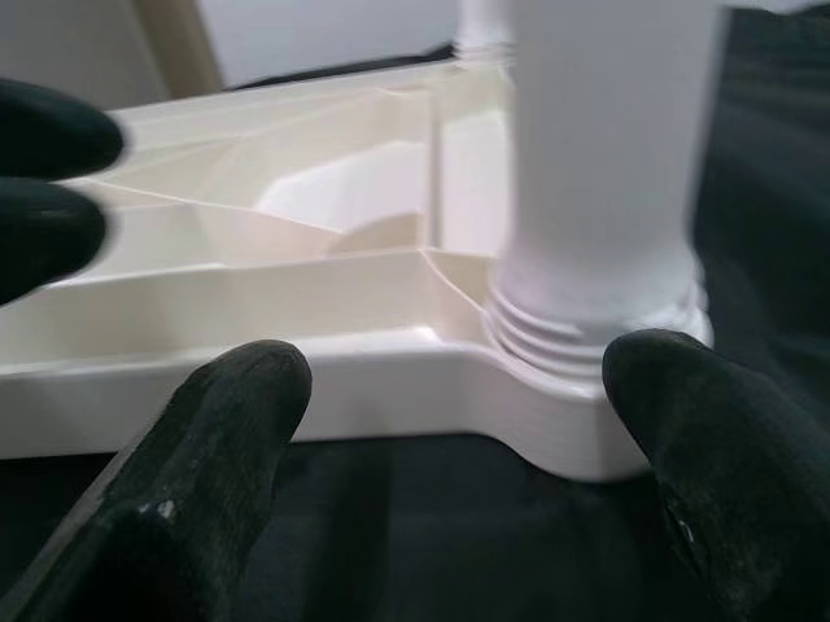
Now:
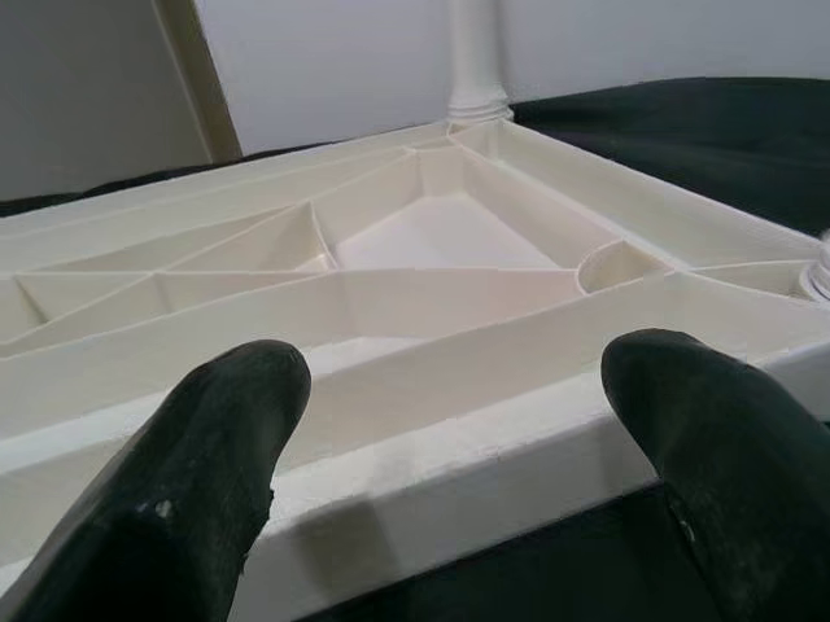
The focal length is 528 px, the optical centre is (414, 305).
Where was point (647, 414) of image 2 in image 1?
on the gripper
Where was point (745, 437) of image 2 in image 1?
on the gripper
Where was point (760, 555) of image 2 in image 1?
on the gripper
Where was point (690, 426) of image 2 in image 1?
on the gripper
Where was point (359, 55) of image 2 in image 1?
out of view
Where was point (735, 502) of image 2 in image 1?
on the gripper
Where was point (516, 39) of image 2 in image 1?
out of view
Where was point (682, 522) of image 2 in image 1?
on the gripper
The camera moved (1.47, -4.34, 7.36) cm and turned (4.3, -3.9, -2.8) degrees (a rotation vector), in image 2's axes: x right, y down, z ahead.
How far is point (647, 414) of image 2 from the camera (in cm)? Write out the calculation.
In image 1: it moves with the camera, so can't triangulate
Estimated depth ≈ 8.8 cm
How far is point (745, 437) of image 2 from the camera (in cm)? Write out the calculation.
In image 1: it moves with the camera, so can't triangulate
Estimated depth ≈ 6.7 cm
